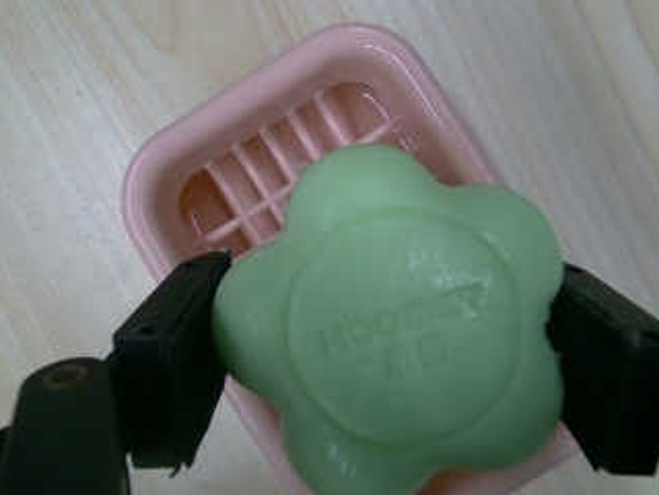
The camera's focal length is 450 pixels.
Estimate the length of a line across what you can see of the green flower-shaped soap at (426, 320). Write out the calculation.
Actual size: about 4.9 cm
Endpoints: (213, 320), (546, 320)
Size in pixels = 546 - 213 = 333 px
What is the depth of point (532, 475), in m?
0.103
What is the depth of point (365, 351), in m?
0.060
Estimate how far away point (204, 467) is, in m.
0.144
